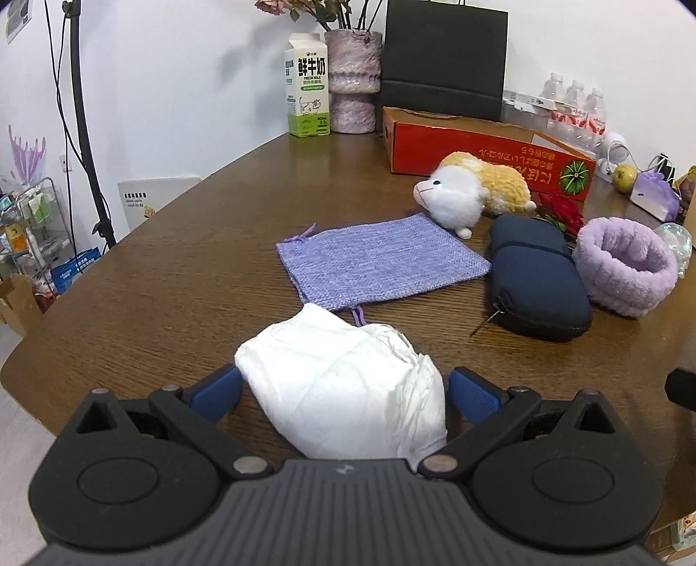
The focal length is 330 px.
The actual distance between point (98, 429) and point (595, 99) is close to 95.5 cm.
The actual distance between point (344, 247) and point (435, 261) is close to 6.9 cm.
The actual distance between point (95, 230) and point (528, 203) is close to 85.9 cm.
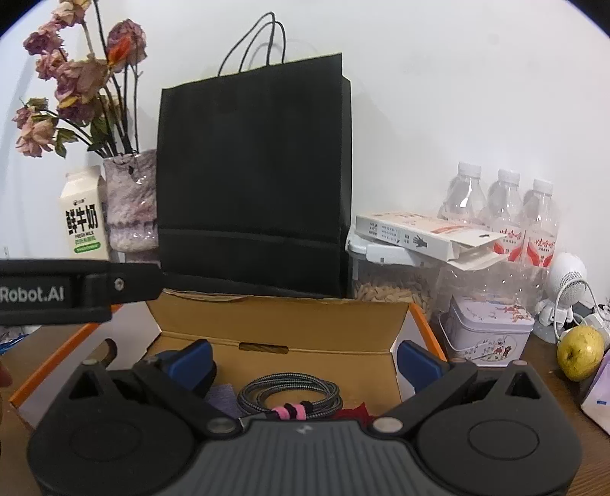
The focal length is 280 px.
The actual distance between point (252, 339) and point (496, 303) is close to 30.2 cm.
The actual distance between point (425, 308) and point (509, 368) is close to 24.4 cm.
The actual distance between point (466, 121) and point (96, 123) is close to 51.5 cm.
